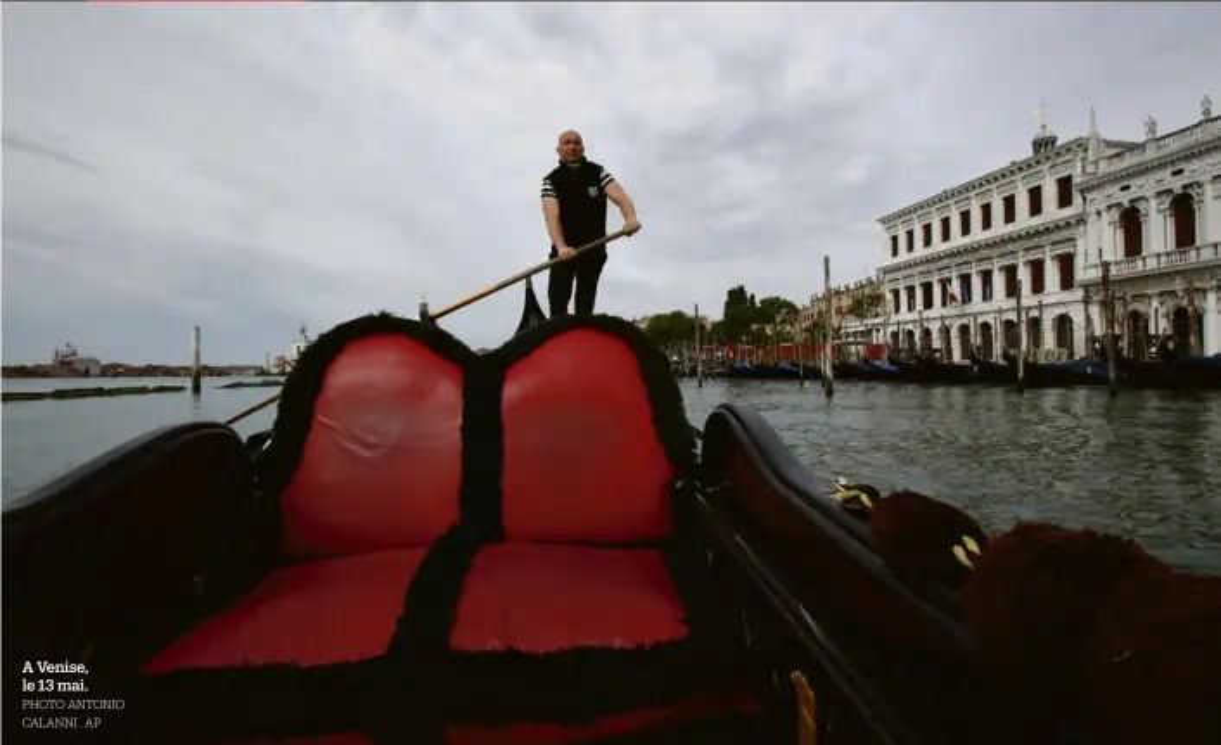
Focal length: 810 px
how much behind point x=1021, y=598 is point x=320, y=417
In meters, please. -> In this image, point x=320, y=417 is behind point x=1021, y=598 by roughly 0.36 m.
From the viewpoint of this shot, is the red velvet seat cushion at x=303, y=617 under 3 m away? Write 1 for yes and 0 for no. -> 1
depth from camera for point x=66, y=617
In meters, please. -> Relative to the camera, point x=66, y=617 sits at a depth of 1.31 m.
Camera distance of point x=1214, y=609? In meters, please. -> In camera coordinates, point x=1214, y=609 has a depth of 1.13 m.
